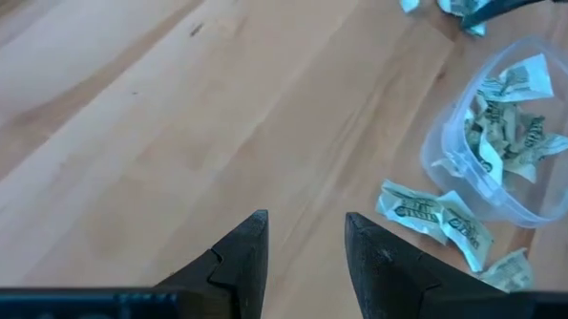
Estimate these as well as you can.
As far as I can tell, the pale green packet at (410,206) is 21.4 cm from the camera.
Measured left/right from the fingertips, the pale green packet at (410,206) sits 7.8 cm to the right.
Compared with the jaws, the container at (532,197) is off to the right.
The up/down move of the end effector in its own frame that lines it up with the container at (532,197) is 4.7 cm down.
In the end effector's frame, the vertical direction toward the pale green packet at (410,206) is down.
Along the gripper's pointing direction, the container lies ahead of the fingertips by 13.4 cm.
